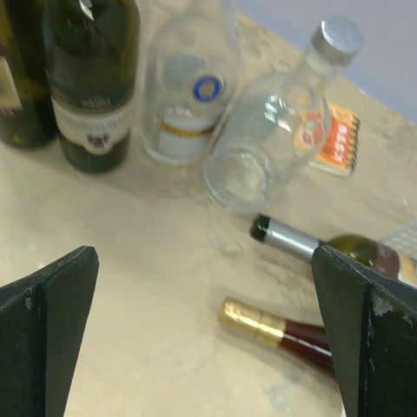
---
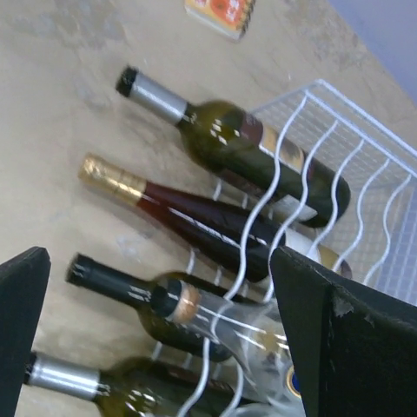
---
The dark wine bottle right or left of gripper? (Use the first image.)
right

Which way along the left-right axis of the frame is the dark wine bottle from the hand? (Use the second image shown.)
left

